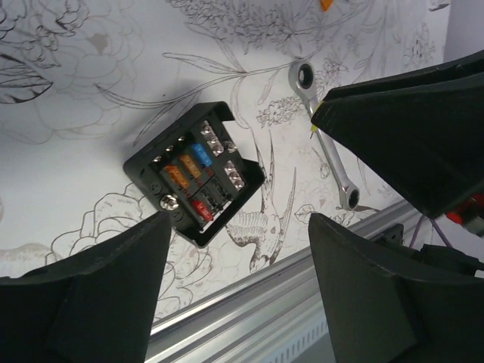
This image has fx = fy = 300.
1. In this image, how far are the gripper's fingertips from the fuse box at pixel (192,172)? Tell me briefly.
Around 78 millimetres to the fuse box.
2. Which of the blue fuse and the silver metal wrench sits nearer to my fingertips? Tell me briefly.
Should be the blue fuse.
